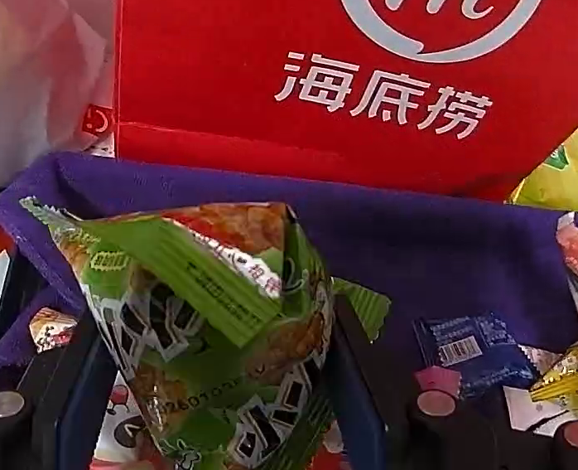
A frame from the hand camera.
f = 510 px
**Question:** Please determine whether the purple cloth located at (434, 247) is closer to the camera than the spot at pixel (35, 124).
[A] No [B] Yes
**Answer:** [A]

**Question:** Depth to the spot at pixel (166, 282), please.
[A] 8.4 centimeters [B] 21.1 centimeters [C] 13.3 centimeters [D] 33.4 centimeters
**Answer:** [A]

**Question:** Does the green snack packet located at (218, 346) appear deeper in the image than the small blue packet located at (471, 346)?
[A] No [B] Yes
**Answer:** [A]

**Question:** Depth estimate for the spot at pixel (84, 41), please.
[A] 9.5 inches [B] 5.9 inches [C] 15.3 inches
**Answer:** [A]

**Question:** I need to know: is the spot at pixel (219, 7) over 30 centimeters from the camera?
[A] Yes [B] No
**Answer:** [B]

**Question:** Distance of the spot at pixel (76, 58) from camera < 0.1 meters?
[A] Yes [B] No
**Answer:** [B]

